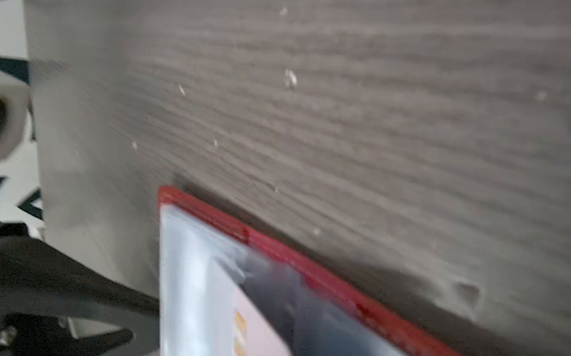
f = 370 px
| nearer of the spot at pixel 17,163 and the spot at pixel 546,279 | The spot at pixel 546,279. |
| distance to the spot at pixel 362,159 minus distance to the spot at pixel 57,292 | -60 mm. |
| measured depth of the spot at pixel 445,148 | 63 mm. |
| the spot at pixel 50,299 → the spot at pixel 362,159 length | 132 mm. |
